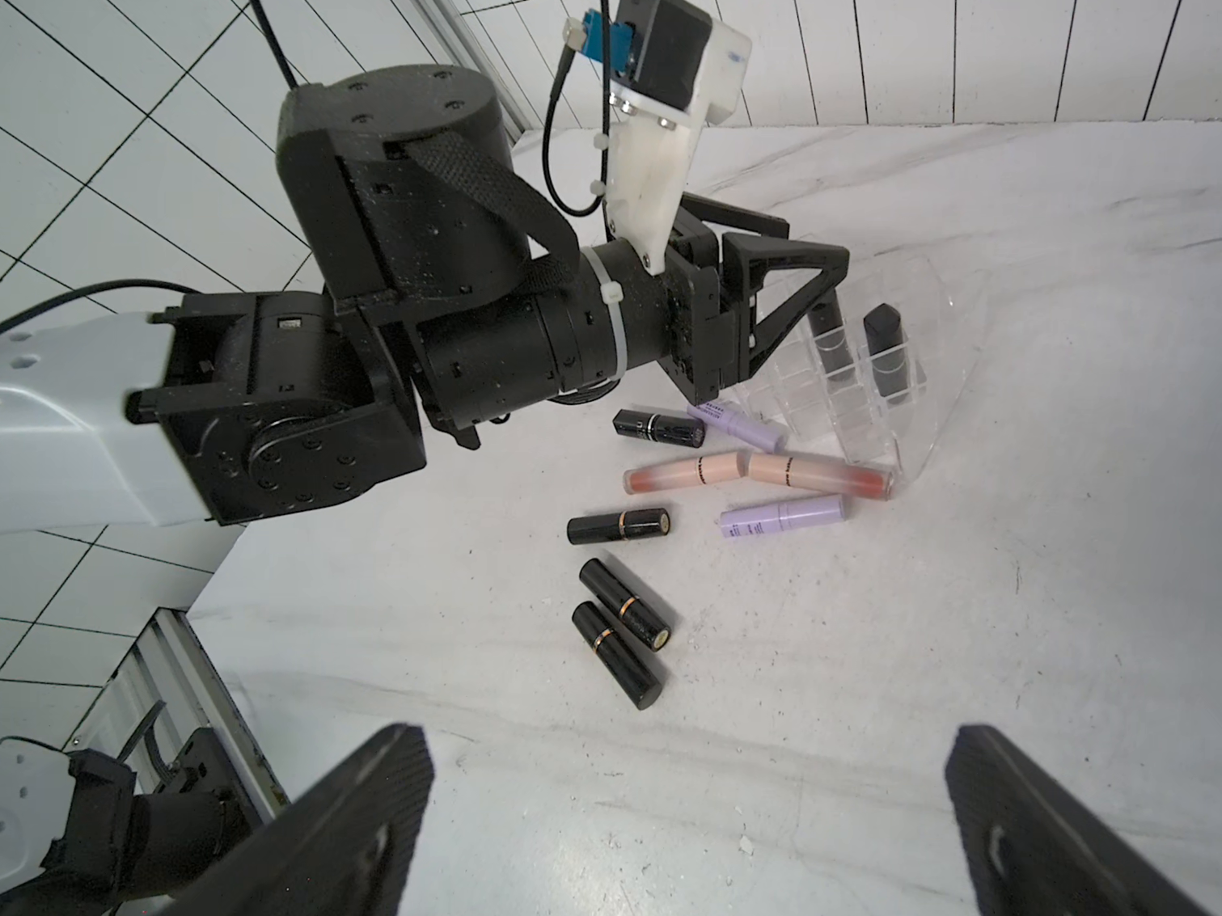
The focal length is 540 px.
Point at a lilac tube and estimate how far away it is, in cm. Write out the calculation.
Position in the image: (787, 516)
Endpoints: (720, 527), (843, 506)
Apparent size = √((843 − 720)² + (527 − 506)²) = 125 px
Physical size ≈ 8.2 cm
Distance from the camera = focal length × physical size ÷ apparent size = 540 × 8.2 ÷ 125 = 35.4 cm
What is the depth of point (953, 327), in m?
0.38
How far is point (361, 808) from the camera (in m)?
0.08
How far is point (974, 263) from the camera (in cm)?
39.1
